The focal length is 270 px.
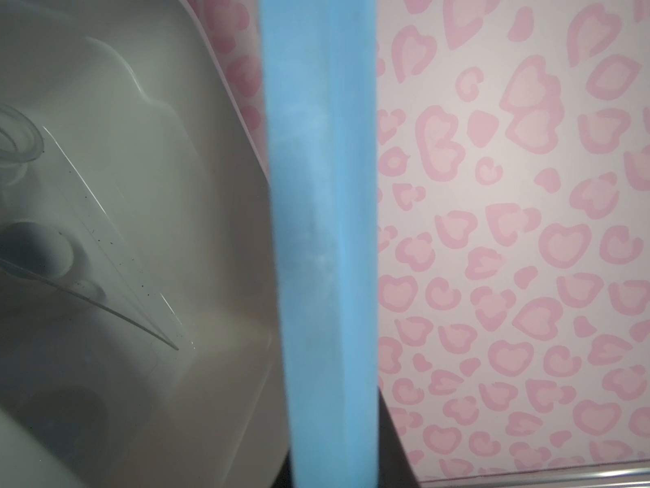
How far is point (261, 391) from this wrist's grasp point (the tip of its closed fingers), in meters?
0.189

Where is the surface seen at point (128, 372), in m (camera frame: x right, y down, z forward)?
(-0.185, 0.114, 0.271)

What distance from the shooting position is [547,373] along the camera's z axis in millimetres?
442

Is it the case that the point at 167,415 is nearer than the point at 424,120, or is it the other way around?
the point at 167,415

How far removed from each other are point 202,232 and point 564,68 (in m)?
0.494

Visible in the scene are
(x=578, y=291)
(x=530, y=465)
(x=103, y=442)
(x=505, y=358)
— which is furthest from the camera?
(x=530, y=465)

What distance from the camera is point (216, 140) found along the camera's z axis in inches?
10.03

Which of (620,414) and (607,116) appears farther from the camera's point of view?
(620,414)

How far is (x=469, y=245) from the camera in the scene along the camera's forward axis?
42.2cm

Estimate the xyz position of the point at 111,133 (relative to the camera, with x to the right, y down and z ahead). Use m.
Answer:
(-0.193, -0.094, 0.261)

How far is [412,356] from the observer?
48.5 cm

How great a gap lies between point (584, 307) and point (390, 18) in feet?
1.647

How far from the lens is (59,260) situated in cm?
21.8

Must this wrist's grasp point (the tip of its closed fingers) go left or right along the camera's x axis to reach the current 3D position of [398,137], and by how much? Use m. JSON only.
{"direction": "right", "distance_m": 0.107}

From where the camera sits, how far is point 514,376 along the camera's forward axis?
0.455m

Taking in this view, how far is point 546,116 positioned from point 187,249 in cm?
48.8

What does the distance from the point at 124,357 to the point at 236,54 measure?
0.401m

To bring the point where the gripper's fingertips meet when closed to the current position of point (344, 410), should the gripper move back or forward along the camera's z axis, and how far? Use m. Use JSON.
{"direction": "back", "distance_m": 0.047}

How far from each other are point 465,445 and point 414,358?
7.86 inches

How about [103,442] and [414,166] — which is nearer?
[103,442]

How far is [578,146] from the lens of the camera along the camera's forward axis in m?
0.362

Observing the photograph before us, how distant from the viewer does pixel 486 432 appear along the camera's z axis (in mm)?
490

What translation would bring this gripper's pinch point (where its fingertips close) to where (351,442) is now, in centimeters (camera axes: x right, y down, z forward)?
(0.0, -1.7, -4.5)

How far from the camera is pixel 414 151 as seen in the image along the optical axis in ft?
1.330

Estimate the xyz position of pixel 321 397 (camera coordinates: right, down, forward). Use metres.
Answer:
(0.000, 0.025, 0.047)

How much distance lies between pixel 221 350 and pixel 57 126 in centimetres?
25.7

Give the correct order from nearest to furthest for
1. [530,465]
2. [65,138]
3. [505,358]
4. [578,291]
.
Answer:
[65,138] < [578,291] < [505,358] < [530,465]
